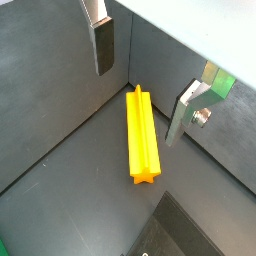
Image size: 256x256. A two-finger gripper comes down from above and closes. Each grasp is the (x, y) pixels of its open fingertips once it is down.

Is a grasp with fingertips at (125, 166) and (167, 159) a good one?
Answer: No

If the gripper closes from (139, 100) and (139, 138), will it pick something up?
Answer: No

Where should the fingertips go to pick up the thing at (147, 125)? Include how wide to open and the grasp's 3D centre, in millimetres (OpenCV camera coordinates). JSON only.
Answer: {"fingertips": [[122, 132], [158, 131]], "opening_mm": 74, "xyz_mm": [32, 5, 320]}

